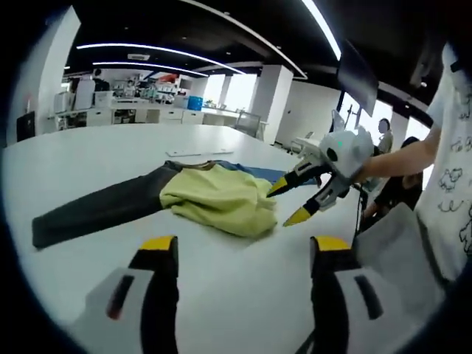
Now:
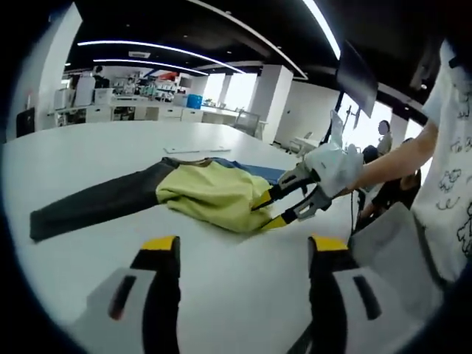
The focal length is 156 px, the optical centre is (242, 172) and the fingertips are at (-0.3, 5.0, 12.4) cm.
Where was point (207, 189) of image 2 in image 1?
[211, 193]
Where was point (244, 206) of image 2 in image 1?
[249, 210]
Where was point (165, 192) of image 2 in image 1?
[169, 197]
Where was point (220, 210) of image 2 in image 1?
[224, 215]
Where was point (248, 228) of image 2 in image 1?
[254, 232]
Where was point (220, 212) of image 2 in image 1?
[225, 217]
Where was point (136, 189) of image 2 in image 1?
[138, 194]
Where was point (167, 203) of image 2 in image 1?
[172, 208]
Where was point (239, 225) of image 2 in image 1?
[244, 229]
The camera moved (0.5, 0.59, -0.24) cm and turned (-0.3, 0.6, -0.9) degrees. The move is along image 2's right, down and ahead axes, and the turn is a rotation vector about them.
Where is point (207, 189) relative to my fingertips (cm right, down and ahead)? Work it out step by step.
In image 1: (211, 193)
Lens distortion: small
With the camera's turn undone = (211, 193) rotated by (0.3, -0.6, 0.9) degrees = (209, 192)
Parallax in y = 192 - 189 = 3 px, too small to triangulate
Depth: about 32.3 cm
Right of the camera: about -7.4 cm
Down from the camera: about 3.5 cm
From the fingertips = (right, down, depth) - fingertips = (-7.4, 3.5, 32.3) - (-0.3, 5.0, 12.4) = (-7.1, -1.5, 19.9) cm
Between the fingers? no
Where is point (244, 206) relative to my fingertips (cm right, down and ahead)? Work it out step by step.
In image 1: (249, 210)
Lens distortion: small
With the camera's turn undone = (249, 210) rotated by (0.3, -0.6, 0.9) degrees = (247, 209)
Parallax in x = 247 - 244 = 3 px, too small to triangulate
Depth: about 26.3 cm
Right of the camera = (x - centre x) * depth / focal length = (244 - 242) * 26.3 / 156 = 0.3 cm
Down from the camera = (y - centre y) * depth / focal length = (206 - 172) * 26.3 / 156 = 5.7 cm
From the fingertips = (right, down, depth) - fingertips = (0.3, 5.7, 26.3) - (-0.3, 5.0, 12.4) = (0.6, 0.7, 13.9) cm
Between the fingers? no
